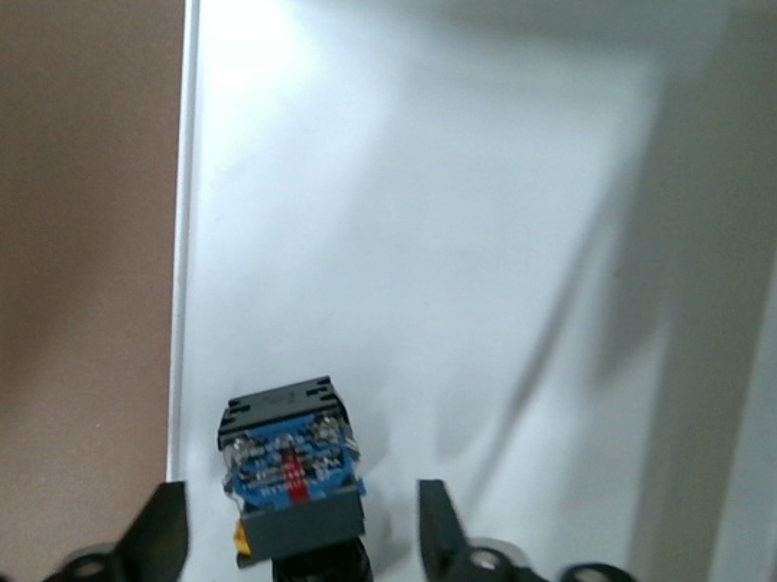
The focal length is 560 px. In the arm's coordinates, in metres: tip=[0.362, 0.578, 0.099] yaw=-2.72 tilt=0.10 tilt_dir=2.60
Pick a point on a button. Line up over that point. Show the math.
Button: pixel (296, 498)
Spot straight below the gripper: (301, 501)
Offset right in the picture ≈ -0.001 m
Offset up in the picture ≈ 0.008 m
Picture right, in the arm's axes = (cos(yaw), sin(yaw)) = (cos(-2.72), sin(-2.72)) = (-0.912, -0.409)
Picture up, in the arm's axes = (-sin(yaw), cos(yaw)) = (0.409, -0.912)
Move = offset right * picture right + offset up * picture up = -0.001 * (-0.912, -0.409) + 0.008 * (0.409, -0.912) = (0.004, -0.007) m
New position = tip + move = (0.362, 0.578) + (0.004, -0.007) = (0.366, 0.571) m
Distance to move = sqrt(0.004^2 + (-0.007)^2) = 0.008 m
Lined up to begin with (within 0.02 m)? 0.008 < 0.02, so yes
